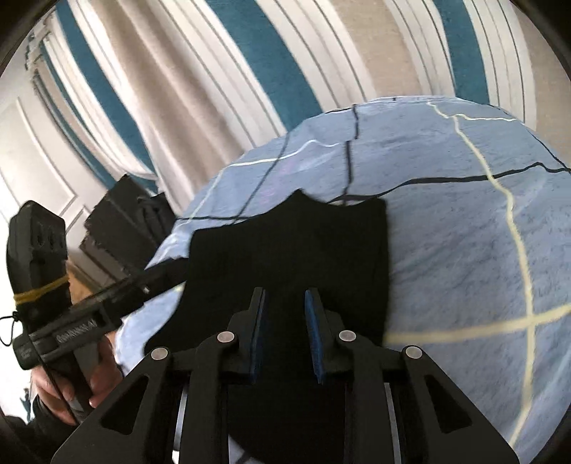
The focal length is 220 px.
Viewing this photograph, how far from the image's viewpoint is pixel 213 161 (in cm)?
75.1

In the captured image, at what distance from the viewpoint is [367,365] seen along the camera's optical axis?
6.1cm

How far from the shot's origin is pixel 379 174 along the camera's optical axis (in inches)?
8.50

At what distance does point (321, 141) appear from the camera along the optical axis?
0.34m

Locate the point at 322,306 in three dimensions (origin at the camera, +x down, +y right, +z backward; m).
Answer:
(0.032, 0.018, -0.100)

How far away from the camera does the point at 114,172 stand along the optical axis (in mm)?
1078

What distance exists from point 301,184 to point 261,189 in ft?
0.26

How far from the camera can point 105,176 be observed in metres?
1.10

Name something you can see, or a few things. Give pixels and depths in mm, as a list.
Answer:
- black pants [303,243]: 182 mm
- fuzzy pale-blue blanket [464,232]: 126 mm

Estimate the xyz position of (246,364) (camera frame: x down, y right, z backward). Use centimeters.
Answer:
(4.4, -1.3, -6.8)

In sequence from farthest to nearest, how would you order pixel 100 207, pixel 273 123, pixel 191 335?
pixel 100 207 > pixel 273 123 > pixel 191 335

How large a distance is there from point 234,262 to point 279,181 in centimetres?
16.0

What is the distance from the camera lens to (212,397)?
0.159ft

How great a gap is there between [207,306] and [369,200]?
17.7cm

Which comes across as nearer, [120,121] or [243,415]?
[243,415]

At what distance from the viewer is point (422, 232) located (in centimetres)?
14.9

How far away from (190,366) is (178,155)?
2.560ft
